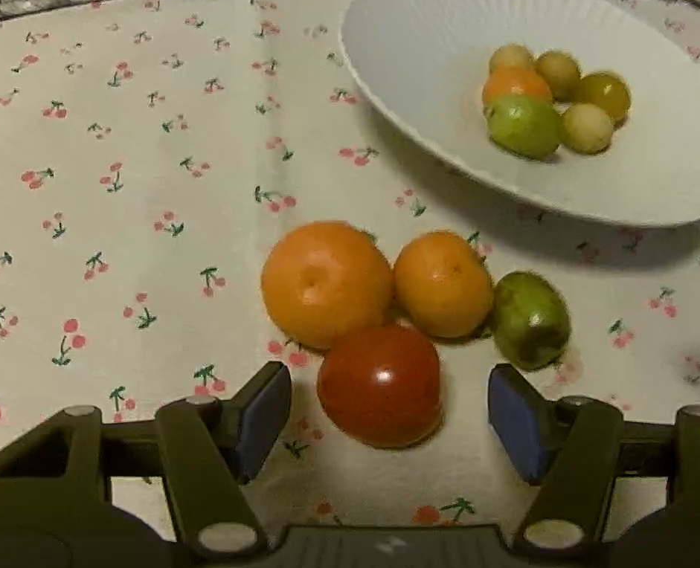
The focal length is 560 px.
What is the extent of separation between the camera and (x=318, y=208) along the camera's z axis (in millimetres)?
225

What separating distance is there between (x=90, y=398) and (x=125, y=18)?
0.243m

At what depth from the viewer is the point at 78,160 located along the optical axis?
0.231 meters

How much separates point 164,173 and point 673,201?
0.723 feet

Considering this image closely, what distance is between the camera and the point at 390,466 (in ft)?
0.545

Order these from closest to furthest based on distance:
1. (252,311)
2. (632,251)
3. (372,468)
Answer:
1. (372,468)
2. (252,311)
3. (632,251)

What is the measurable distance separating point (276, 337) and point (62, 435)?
0.350 feet

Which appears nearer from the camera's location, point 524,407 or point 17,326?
point 524,407

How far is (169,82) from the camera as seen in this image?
0.867ft

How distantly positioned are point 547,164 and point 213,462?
0.206 metres

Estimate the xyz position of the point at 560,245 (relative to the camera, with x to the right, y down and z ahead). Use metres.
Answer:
(0.089, -0.016, 0.223)

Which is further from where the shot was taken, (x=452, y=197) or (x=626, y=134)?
(x=626, y=134)

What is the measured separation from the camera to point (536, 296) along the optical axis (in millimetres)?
181

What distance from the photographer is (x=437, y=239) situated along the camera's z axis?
0.183m

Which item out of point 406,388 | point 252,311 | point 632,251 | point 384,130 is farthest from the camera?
point 384,130

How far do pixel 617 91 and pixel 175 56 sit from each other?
239mm

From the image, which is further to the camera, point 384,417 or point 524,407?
point 384,417

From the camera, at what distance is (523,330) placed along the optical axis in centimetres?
17.9

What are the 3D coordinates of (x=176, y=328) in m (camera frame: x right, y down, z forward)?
(-0.061, 0.016, 0.187)

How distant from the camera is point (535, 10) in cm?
29.5

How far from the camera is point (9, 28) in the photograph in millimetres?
291

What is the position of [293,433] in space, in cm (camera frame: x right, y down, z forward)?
(-1.8, 4.7, 17.0)

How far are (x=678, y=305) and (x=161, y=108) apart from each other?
25.7cm
